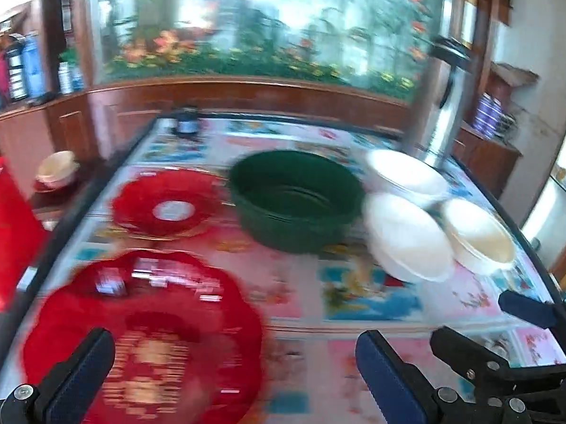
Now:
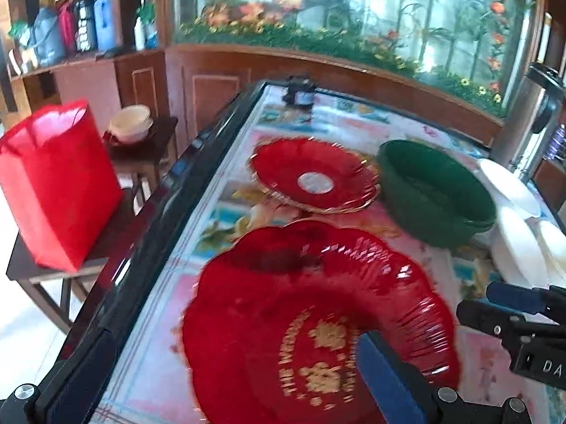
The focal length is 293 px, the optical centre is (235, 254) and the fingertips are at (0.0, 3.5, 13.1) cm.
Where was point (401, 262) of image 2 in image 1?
[213, 277]
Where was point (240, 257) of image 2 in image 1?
[69, 291]
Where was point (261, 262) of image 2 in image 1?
[91, 292]
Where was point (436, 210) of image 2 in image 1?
[276, 216]
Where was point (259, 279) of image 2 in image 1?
[88, 308]
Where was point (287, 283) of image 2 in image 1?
[115, 308]
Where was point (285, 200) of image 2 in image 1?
[133, 232]
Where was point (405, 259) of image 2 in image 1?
[219, 273]
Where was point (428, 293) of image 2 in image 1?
[239, 304]
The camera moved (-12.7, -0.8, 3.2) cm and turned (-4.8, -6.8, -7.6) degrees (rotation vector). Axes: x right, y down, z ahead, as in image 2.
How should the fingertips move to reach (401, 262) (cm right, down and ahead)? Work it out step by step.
Match in image 1: (213, 277)
Lens distortion: too large to triangulate
Estimated depth: about 20.7 cm
Right of the camera: about 13.3 cm
Down from the camera: about 0.7 cm
From the fingertips = (right, down, depth) - fingertips = (13.3, 0.7, 20.7) - (0.0, 3.5, 13.1) = (13.3, -2.8, 7.6) cm
Between the fingers? no
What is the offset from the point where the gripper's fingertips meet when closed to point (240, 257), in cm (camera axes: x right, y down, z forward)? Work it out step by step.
Match in image 1: (69, 291)
Lens distortion: too large to triangulate
Estimated depth: about 22.3 cm
Right of the camera = (x - centre x) * depth / focal length = (240 - 235) * 22.3 / 293 = 0.4 cm
Down from the camera = (y - centre y) * depth / focal length = (257 - 254) * 22.3 / 293 = 0.2 cm
From the fingertips = (right, down, depth) - fingertips = (0.4, 0.2, 22.3) - (0.0, 3.5, 13.1) = (0.4, -3.3, 9.2) cm
Between the fingers? no
